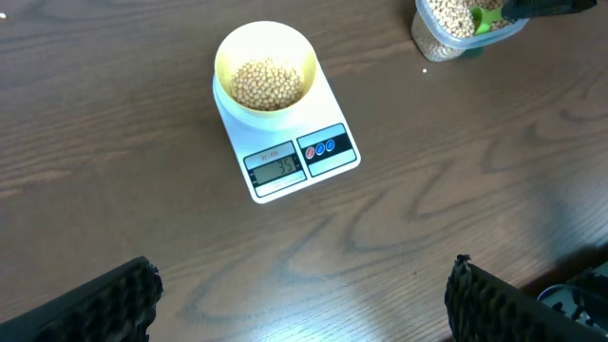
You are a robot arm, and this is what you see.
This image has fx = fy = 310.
distance from camera to the surface at (x=585, y=243): 42.8 cm
dist the surface at (x=117, y=95) to the surface at (x=140, y=310): 41.3 cm
the surface at (x=197, y=190) depth value: 39.2 cm
estimated 3D distance, the surface at (x=387, y=230) to the surface at (x=585, y=243): 28.7 cm
the surface at (x=117, y=95) range from camera: 41.3 cm
depth margin the surface at (x=459, y=16) over the surface at (x=140, y=310): 34.7 cm
distance from the surface at (x=401, y=158) to the surface at (x=197, y=190): 27.8 cm
